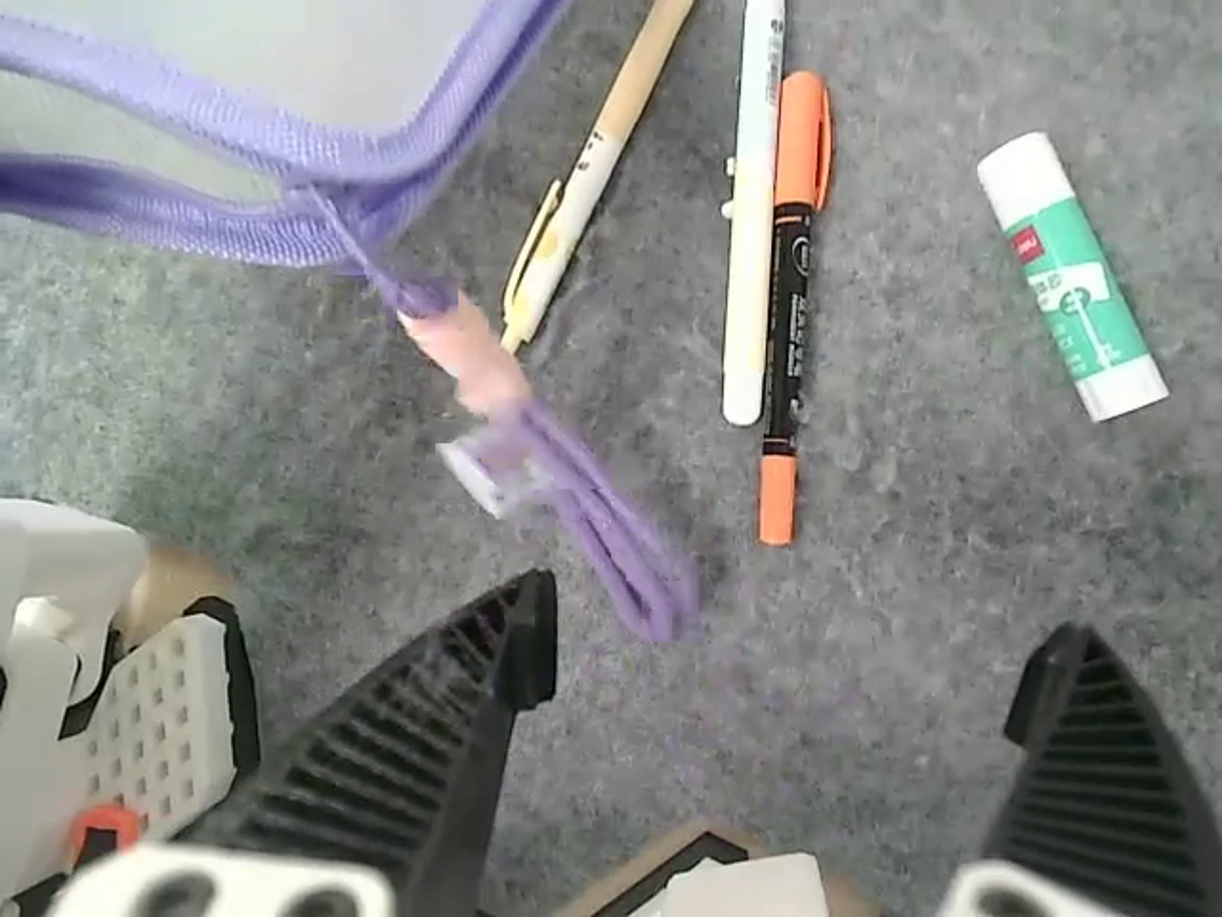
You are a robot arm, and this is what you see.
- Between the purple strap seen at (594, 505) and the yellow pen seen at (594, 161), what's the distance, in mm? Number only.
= 108
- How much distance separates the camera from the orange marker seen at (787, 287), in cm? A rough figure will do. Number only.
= 26
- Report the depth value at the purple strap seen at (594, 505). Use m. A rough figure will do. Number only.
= 0.27
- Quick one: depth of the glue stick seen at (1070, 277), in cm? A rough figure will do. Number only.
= 24
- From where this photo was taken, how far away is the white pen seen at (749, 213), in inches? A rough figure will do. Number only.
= 10
